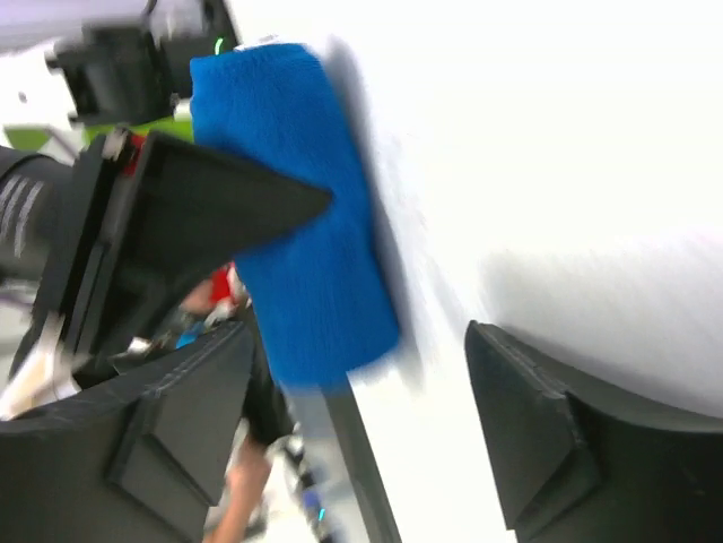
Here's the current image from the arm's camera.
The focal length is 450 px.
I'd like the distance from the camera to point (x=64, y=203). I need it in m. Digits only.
0.175
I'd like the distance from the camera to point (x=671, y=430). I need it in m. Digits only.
0.056
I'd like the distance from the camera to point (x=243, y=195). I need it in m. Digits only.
0.194
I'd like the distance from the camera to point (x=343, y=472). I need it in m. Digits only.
0.497
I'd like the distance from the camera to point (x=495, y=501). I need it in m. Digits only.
0.185
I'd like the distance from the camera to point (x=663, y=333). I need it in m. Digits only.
0.094
